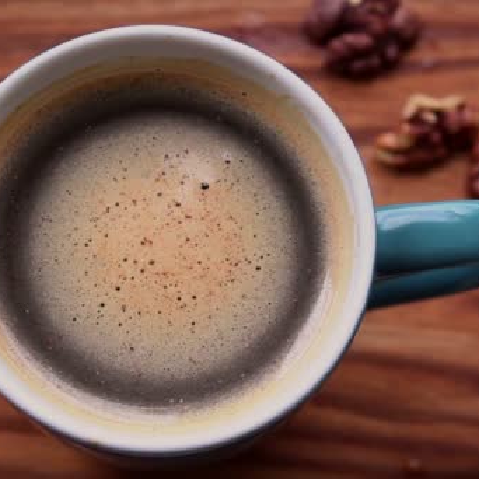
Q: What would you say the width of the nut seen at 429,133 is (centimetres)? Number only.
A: 1.6
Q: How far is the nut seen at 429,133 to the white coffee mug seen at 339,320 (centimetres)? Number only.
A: 7.2
